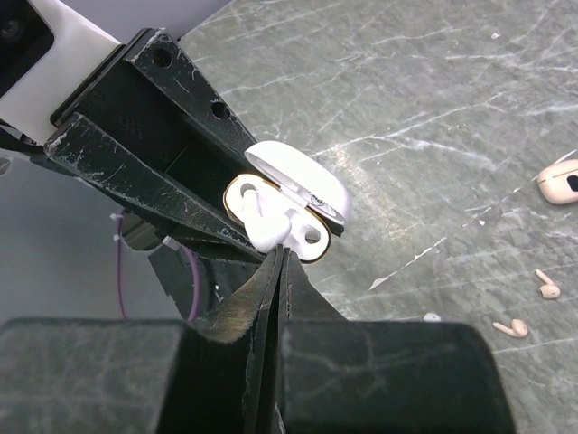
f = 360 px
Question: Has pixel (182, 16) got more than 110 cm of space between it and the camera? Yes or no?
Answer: no

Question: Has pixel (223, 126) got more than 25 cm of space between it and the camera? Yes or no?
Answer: no

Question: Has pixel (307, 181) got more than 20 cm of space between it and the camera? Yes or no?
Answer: no

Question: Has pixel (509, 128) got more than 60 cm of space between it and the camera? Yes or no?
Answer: no

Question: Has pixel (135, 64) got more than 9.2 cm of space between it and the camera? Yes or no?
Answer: yes

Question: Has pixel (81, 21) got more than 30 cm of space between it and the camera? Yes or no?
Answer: no

